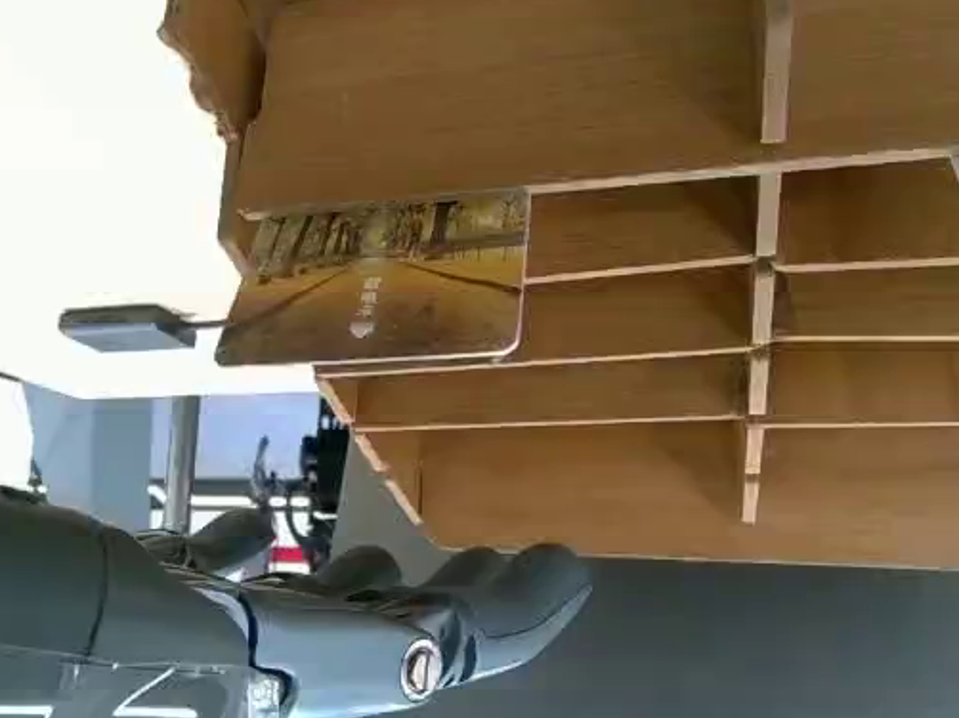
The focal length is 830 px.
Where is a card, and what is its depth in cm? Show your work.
Pixel: (383, 281)
Edges: (242, 282), (523, 272)
Apparent size = √((523 − 242)² + (282 − 272)²) = 281 px
Physical size ≈ 5.3 cm
Distance from the camera = focal length × physical size ÷ apparent size = 830 × 5.3 ÷ 281 = 15.7 cm
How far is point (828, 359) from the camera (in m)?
0.192
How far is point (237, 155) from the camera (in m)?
0.177
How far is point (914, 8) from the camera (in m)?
0.135
